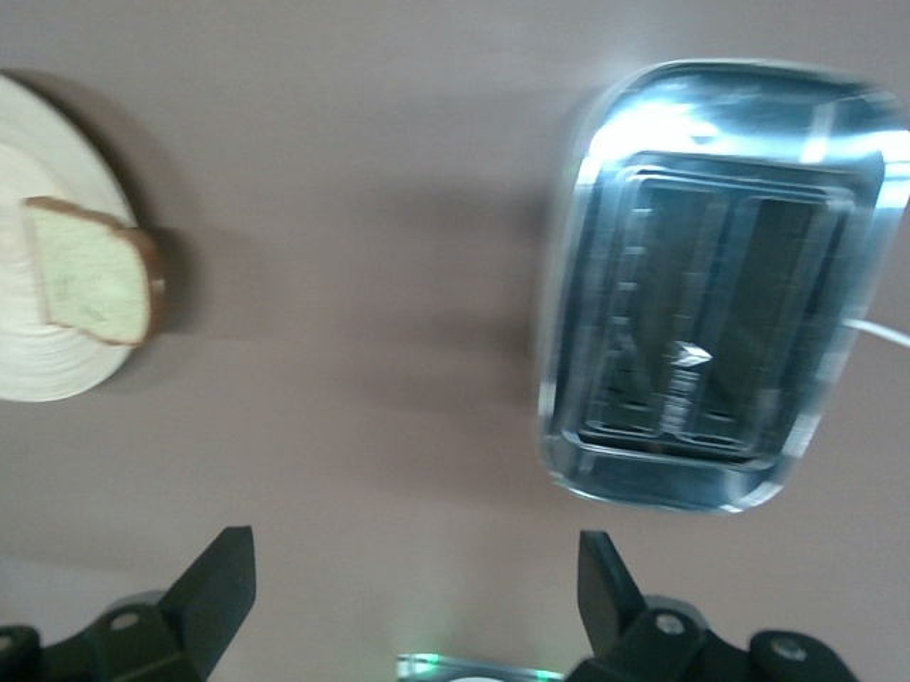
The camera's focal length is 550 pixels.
Looking down the gripper's axis, the fingertips are behind the bread at (95, 266) by 12.4 inches.
Compared with the jaws, the bread at (95, 266) is off to the left.
In the wrist view, the vertical jog that puts the tool tip in line with the bread at (95, 266) is 3.5 inches up.
